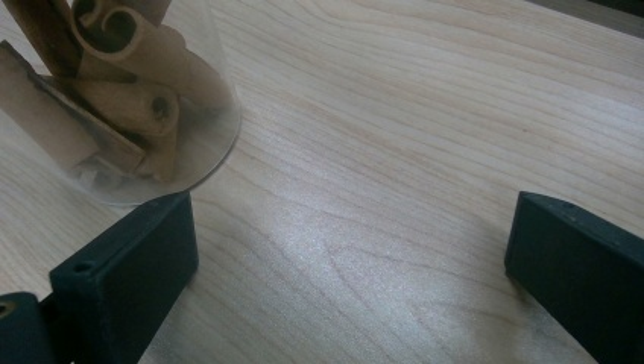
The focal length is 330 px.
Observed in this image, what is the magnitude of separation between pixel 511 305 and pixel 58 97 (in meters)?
0.13

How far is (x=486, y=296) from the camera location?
0.304 feet

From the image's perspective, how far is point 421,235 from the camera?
0.331 feet

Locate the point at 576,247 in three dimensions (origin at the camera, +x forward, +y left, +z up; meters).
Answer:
(0.065, -0.050, -0.013)

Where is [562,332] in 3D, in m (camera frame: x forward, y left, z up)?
(0.088, -0.065, -0.041)

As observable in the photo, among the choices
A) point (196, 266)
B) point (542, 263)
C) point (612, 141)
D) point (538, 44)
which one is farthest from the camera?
point (538, 44)

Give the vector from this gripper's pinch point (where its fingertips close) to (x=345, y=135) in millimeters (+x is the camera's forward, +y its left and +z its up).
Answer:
(6, 0, 23)

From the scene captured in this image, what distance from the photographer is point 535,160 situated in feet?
0.37

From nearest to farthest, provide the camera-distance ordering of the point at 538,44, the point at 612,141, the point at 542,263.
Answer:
1. the point at 542,263
2. the point at 612,141
3. the point at 538,44

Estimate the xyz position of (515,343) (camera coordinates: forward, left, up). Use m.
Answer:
(0.087, -0.052, -0.043)

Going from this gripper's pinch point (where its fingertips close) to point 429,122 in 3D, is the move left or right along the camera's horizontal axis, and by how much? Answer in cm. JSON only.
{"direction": "right", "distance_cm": 3.0}

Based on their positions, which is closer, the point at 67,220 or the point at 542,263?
the point at 542,263

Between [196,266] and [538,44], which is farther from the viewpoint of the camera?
[538,44]

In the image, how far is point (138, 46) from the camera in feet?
0.22

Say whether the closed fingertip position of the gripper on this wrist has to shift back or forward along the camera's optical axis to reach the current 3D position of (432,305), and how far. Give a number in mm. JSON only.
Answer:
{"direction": "back", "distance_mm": 21}

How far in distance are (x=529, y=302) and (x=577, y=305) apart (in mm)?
29

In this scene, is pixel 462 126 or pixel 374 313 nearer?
pixel 374 313

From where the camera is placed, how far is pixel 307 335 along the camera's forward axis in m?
0.09

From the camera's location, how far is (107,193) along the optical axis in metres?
0.10

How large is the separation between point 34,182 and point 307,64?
10.6cm

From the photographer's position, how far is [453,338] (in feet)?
0.29

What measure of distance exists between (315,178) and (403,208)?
30mm

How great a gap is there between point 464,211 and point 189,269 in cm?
8.3

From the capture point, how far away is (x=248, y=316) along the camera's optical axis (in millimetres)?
91

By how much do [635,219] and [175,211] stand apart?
0.440 feet

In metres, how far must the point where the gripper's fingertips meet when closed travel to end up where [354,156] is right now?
0.01

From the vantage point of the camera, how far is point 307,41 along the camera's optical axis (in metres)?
0.14
